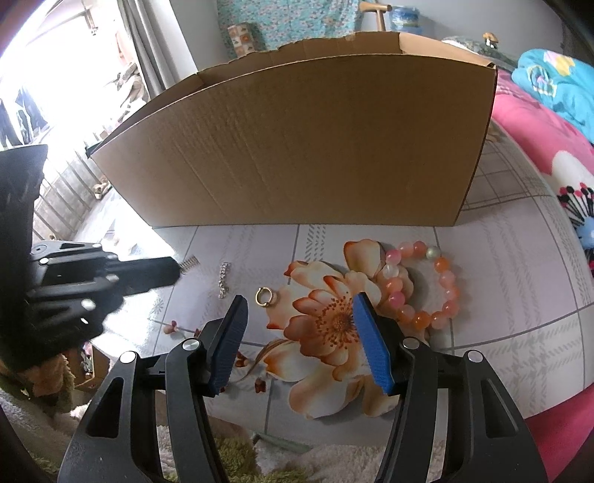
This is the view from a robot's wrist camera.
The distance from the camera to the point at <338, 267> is 14.1 cm.
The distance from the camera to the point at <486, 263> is 11.1 cm.
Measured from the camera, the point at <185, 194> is 15.4 cm away.
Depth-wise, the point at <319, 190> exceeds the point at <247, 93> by 4.9 cm.
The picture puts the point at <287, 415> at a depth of 9.6 cm.
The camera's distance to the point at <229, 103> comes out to 8.8 cm.
